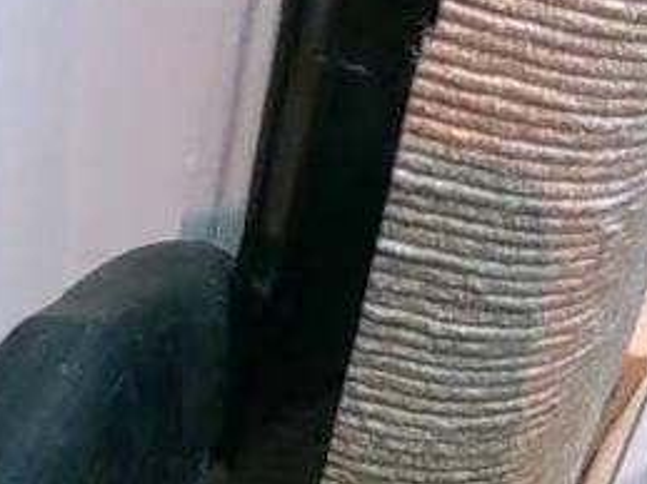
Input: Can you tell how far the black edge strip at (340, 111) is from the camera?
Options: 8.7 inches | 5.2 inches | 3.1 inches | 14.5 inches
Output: 3.1 inches
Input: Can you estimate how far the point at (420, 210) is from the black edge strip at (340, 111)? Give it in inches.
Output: 0.4 inches
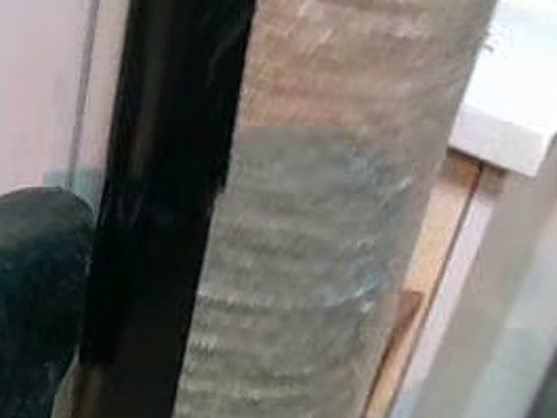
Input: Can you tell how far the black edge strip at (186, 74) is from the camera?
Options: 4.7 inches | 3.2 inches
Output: 3.2 inches
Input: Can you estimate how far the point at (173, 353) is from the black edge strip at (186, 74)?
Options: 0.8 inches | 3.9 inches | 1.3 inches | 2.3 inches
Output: 1.3 inches
